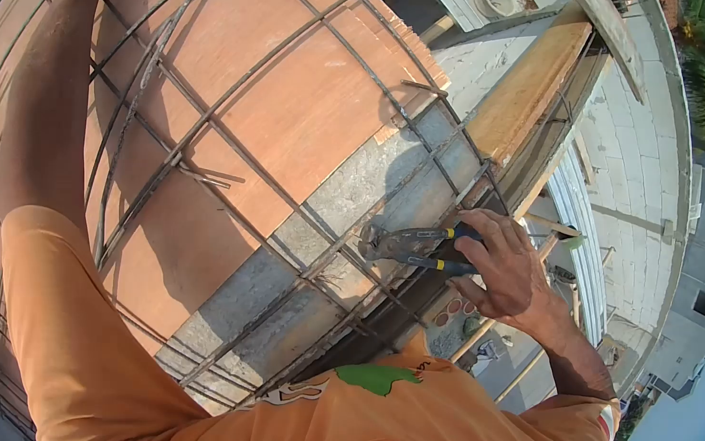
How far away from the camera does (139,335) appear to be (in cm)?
25.0

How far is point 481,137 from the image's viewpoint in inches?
15.69

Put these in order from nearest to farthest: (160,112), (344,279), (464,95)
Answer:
(160,112) < (344,279) < (464,95)

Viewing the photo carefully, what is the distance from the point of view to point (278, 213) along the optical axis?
0.888 feet

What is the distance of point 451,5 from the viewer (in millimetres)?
1300

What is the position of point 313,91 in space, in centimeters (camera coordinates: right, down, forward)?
(-3.5, -11.7, 24.7)

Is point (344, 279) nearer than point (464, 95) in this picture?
Yes

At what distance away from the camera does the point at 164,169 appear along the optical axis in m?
0.21

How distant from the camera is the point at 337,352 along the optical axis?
0.35m

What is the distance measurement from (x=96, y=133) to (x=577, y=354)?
1.863 feet

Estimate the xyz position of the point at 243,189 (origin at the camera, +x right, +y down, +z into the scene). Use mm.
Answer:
(-100, -28, 255)

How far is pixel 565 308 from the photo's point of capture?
0.25 meters

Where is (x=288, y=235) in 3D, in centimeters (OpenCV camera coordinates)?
(-6.5, 1.6, 29.3)

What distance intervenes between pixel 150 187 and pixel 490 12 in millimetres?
1968

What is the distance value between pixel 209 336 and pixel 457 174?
0.35 meters

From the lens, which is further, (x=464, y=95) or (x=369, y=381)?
(x=464, y=95)

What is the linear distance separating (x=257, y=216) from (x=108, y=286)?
0.20 meters

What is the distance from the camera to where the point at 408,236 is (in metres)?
0.30

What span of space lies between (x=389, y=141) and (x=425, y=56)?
0.340ft

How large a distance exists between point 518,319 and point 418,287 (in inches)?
6.39

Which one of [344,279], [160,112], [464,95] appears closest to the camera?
[160,112]

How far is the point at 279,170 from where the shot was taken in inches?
10.20

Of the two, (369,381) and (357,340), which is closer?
(369,381)
